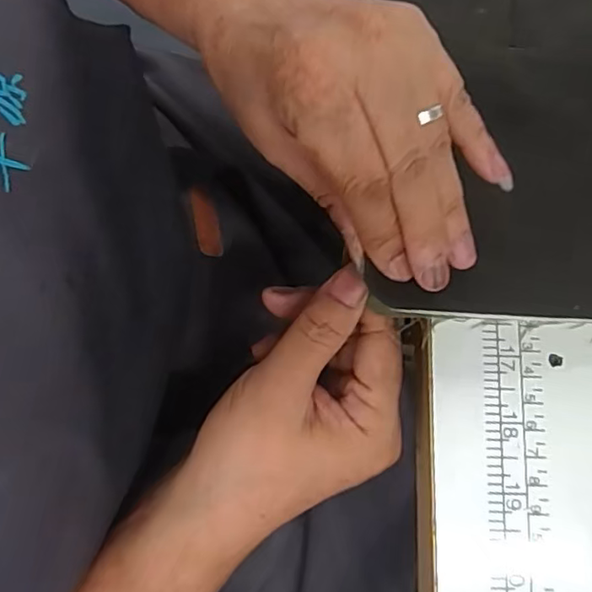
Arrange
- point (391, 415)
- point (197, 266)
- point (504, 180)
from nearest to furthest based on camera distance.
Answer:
point (504, 180) < point (391, 415) < point (197, 266)

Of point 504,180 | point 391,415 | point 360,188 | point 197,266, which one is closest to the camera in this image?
point 360,188

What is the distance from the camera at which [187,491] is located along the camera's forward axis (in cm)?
23.5

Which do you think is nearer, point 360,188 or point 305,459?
point 360,188

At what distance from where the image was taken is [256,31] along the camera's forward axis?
18.8 centimetres

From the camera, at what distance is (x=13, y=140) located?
0.18m

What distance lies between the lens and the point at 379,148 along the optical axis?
0.594 ft

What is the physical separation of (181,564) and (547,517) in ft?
0.46

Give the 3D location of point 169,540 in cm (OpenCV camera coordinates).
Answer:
(-4.6, 8.9, 23.5)

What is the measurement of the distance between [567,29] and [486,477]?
195 millimetres

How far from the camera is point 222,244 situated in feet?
1.19

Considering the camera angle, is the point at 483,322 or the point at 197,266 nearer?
the point at 483,322

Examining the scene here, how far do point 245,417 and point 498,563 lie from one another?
10.7 cm

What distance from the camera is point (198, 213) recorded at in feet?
1.14

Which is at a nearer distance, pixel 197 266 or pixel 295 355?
pixel 295 355

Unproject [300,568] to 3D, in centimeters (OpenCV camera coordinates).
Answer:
(0.5, 16.2, 37.9)

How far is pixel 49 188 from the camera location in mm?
194

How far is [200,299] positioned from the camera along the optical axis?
33.4 cm

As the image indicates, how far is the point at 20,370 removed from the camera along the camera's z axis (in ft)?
0.61

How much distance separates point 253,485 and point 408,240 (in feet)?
0.35

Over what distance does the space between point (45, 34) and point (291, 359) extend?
0.15 meters

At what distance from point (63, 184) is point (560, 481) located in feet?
0.70

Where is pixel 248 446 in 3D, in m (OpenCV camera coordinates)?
(-0.016, 0.053, 0.224)
